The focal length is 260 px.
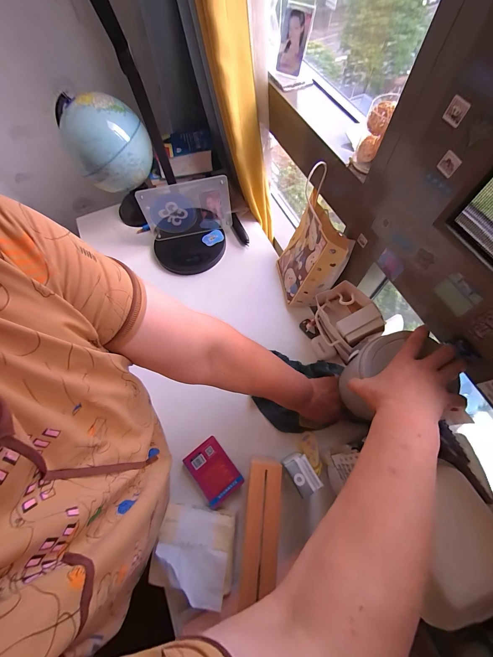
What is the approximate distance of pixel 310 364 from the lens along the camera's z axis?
0.61m

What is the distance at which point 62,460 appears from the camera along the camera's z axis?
0.23 metres

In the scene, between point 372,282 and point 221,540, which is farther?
point 372,282

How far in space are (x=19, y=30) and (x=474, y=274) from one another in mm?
991

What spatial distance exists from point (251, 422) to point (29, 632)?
0.47m

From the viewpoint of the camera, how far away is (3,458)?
16.3 centimetres

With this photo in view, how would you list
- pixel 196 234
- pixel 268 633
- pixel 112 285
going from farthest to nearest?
pixel 196 234, pixel 112 285, pixel 268 633

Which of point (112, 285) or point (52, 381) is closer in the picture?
point (52, 381)

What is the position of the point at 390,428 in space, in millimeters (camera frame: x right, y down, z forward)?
(148, 102, 271)

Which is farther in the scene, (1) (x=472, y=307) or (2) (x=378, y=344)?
(2) (x=378, y=344)

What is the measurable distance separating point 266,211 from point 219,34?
40.5 cm

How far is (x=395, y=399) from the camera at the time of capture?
302 mm

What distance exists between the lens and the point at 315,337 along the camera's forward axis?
62.7 centimetres

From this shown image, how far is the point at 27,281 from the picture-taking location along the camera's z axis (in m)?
0.19

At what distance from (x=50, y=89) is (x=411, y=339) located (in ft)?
3.23

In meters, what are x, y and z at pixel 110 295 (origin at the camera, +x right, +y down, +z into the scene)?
(-0.131, -0.032, 0.254)

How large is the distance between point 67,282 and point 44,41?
0.77 m

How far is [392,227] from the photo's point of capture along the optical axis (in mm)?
398

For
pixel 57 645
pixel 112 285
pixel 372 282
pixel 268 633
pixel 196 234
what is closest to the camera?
pixel 57 645

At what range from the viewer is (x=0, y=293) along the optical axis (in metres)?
0.18

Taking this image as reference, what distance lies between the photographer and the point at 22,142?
2.330 feet

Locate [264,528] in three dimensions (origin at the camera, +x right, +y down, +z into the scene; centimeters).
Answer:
(2.1, 24.1, 31.8)

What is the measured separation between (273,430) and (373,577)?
387 mm
